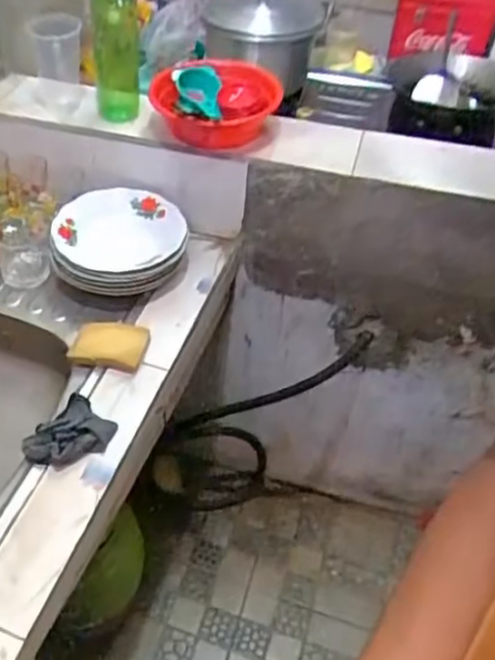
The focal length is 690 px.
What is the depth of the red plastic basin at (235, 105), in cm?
112.8
